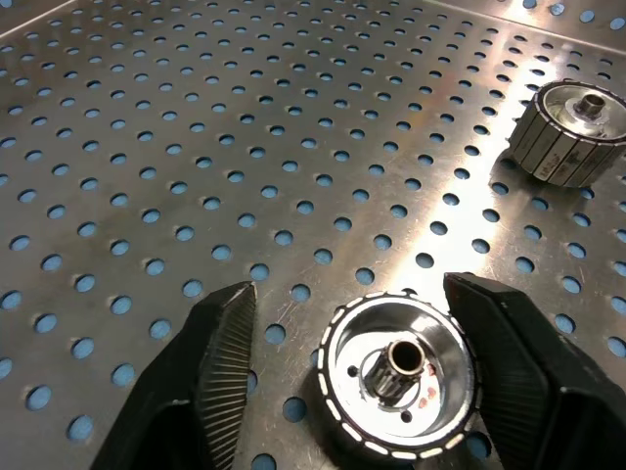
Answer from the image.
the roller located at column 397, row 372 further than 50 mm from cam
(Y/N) Y
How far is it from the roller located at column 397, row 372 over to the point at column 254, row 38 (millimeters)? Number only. 196
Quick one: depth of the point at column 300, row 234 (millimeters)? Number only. 138
